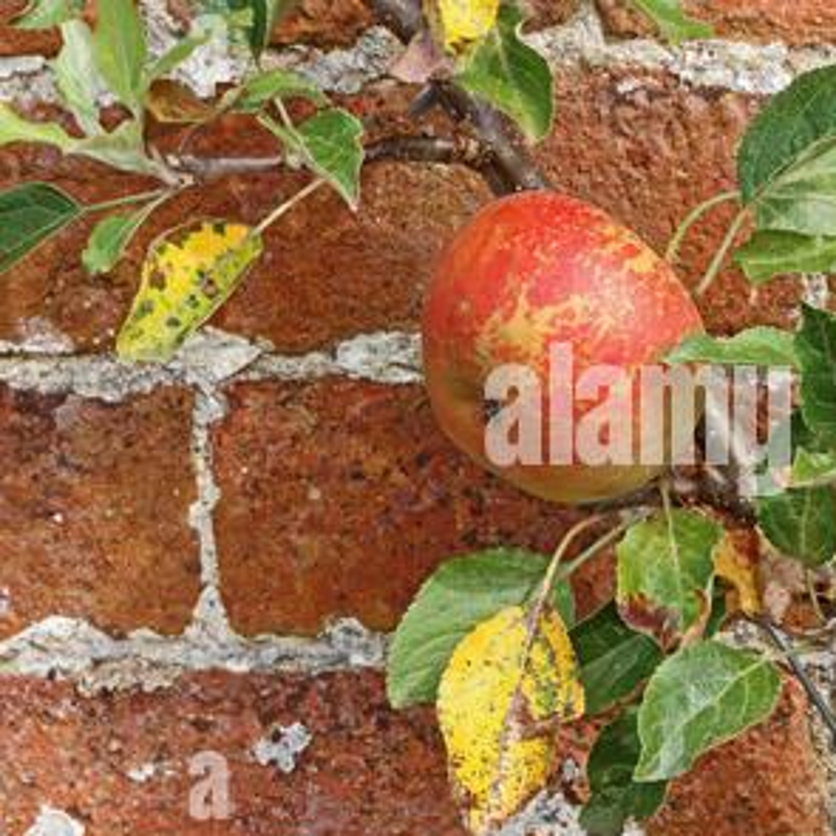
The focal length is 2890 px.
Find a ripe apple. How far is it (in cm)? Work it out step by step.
Pixel: (548, 330)
Opposite edges: (545, 194), (556, 500)
Size in pixels = sqrt((556 - 545)**2 + (500 - 194)**2) = 306 px
Real size ~ 8.0 cm
Depth = focal length * real size / size in pixels = 2890 * 8.0 / 306 = 75.6 cm
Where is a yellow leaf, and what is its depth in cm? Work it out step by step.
Pixel: (505, 712)
Opposite edges: (477, 834), (525, 613)
Size in pixels = sqrt((525 - 477)**2 + (834 - 613)**2) = 226 px
Real size ~ 6.1 cm
Depth = focal length * real size / size in pixels = 2890 * 6.1 / 226 = 78.0 cm
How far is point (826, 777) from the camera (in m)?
0.89
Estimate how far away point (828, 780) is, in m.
0.89
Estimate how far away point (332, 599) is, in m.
0.88
